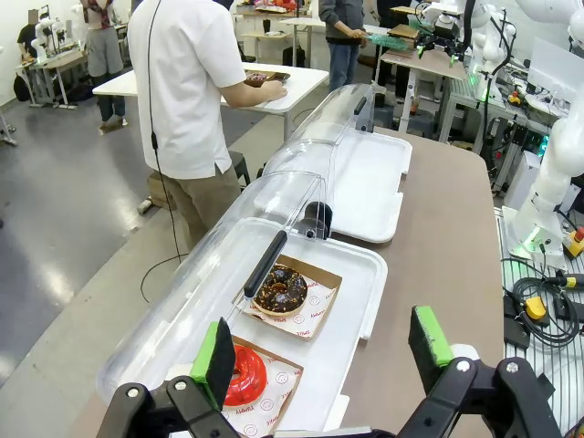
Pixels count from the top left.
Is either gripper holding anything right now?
No, both grippers look empty.
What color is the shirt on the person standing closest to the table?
The shirt is white.
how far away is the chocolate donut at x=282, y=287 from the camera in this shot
About 0.53 m
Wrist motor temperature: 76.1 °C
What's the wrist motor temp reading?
76.1 °C
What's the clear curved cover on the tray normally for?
It covers food on display to keep it clean while leaving it visible.
